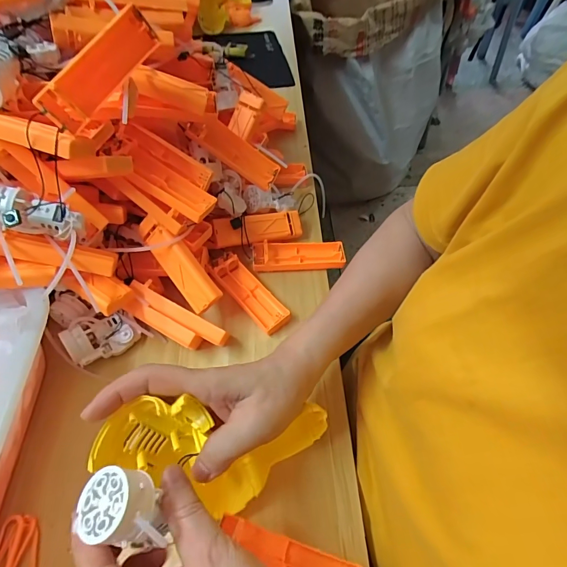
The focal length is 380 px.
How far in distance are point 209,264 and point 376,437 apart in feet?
0.824

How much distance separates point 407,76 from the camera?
1.189 metres

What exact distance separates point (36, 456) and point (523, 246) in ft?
1.309

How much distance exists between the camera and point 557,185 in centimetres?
19.5

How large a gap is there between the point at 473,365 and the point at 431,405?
38 millimetres

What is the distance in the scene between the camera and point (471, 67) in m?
2.053

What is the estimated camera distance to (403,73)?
1179 millimetres

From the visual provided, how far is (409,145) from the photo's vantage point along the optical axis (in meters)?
1.327

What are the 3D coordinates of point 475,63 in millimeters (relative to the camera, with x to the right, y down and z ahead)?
(1036, -1188, 2046)

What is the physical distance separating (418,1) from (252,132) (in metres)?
0.946

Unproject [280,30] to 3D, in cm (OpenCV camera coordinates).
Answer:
(-0.7, -66.2, 99.2)

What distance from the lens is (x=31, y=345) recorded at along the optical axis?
1.000 feet

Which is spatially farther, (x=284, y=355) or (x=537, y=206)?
(x=284, y=355)

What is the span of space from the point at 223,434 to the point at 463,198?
0.234 m

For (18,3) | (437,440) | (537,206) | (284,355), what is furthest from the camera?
(18,3)

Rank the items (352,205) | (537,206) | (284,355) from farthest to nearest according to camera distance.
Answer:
(352,205), (284,355), (537,206)

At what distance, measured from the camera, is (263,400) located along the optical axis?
0.249m

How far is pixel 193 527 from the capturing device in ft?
0.670

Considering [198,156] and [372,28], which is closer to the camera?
[198,156]

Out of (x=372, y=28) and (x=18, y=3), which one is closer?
(x=18, y=3)

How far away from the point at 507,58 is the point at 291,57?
170.2 cm

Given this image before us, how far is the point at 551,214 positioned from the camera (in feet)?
0.637

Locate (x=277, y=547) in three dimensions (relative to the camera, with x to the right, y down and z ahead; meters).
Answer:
(-0.004, 0.198, 0.284)
